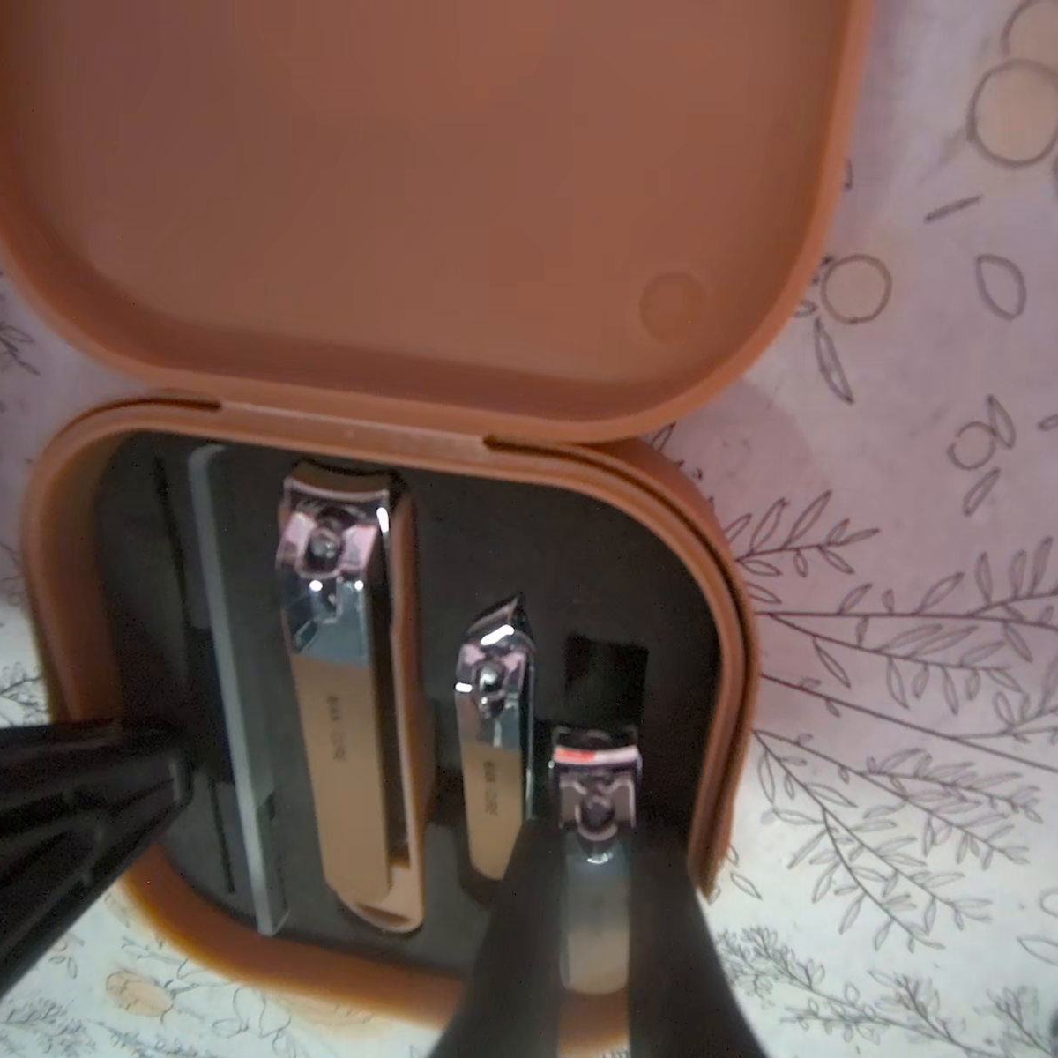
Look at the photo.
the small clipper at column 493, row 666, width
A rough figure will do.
0.01 meters
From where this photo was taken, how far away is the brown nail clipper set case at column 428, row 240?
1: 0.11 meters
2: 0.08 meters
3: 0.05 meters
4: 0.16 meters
2
